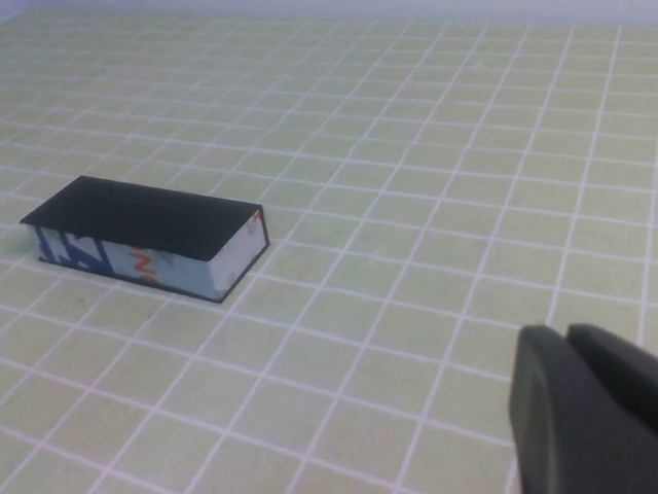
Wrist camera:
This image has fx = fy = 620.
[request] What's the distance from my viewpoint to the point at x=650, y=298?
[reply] In this image, the depth of the point at x=650, y=298 is roughly 40.0 cm.
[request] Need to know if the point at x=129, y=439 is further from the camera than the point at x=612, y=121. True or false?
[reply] false
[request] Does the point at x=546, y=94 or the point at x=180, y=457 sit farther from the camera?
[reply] Between the point at x=180, y=457 and the point at x=546, y=94, the one that lies farther from the camera is the point at x=546, y=94.
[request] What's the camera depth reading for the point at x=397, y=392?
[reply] Along the camera's viewing axis, the point at x=397, y=392 is 36.6 cm out.
